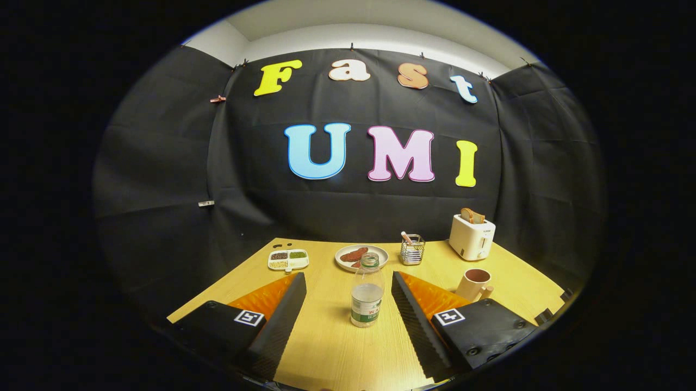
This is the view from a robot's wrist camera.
Depth to the plate at (342, 264), please. Measure in mm. Digits only.
599
How far off is the plate at (342, 264) from the toaster at (472, 237)? Measure in mm. Digits only.
512
Of the two, the surface at (428, 120) and the divided dish at (288, 260), which is closest to the camera?
divided dish at (288, 260)
